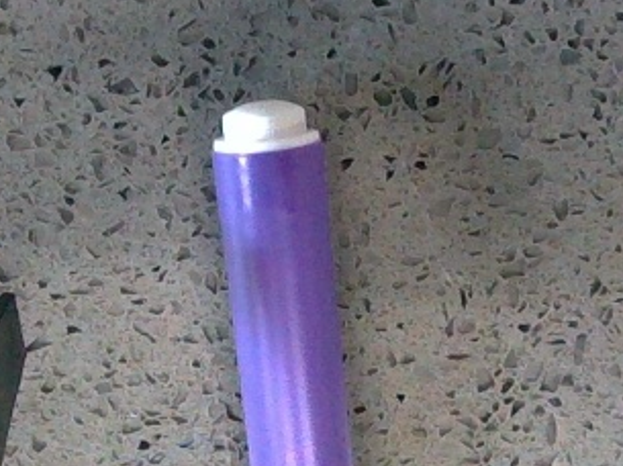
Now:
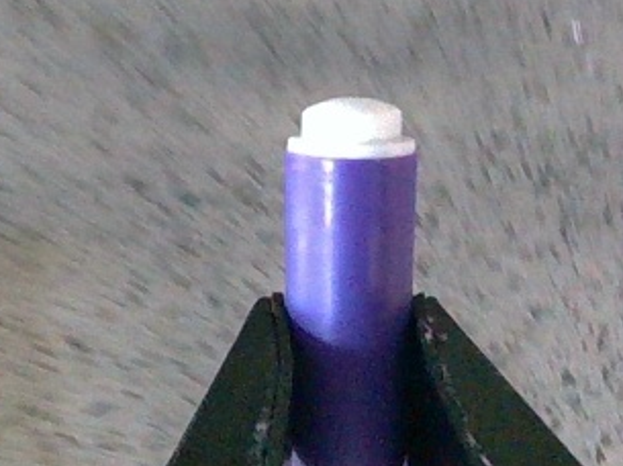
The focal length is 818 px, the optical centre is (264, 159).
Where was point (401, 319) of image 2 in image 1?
on the gripper
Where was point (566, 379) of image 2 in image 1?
[597, 290]
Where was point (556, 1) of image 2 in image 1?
out of view
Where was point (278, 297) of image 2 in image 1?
on the gripper
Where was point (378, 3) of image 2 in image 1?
out of view
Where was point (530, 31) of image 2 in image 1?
out of view
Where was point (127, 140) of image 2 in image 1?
[41, 15]
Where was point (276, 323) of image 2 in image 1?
on the gripper
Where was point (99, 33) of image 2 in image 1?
out of view
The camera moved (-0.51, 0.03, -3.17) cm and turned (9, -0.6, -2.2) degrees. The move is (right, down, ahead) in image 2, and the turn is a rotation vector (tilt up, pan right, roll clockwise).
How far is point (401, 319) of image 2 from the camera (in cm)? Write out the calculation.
In image 1: it moves with the camera, so can't triangulate
Depth by eye ≈ 8.8 cm
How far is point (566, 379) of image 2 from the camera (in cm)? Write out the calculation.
In image 1: (597, 290)
Lens distortion: small
Corrected for the turn = (597, 290) rotated by (-9, 0.6, 2.2) degrees = (613, 441)
Parallax in y = 441 − 379 = 62 px
Pixels from centre = 441 − 159 = 282 px
Depth = (focal length × move down − pixels from centre × move ahead) / parallax = (818 × 0.03 − 282 × (-3.17)) / 62 = (24.54 − (-893.94)) / 62 = 918.48 / 62 = 14.8 cm
